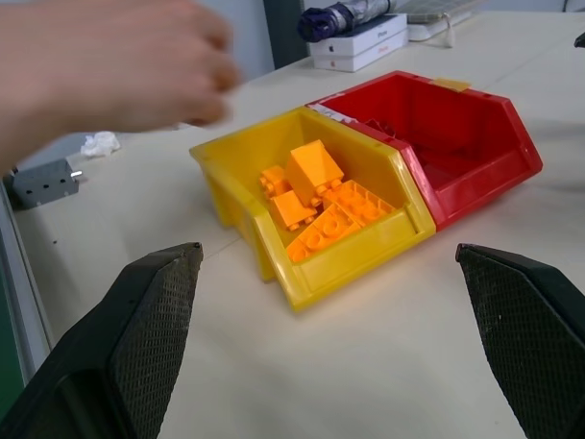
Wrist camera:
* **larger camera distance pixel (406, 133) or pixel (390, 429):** pixel (406, 133)
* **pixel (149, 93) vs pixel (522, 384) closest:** pixel (522, 384)
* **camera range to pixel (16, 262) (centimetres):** 25.2
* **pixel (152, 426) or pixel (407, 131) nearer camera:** pixel (152, 426)
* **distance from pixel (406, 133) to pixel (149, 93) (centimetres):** 29.5
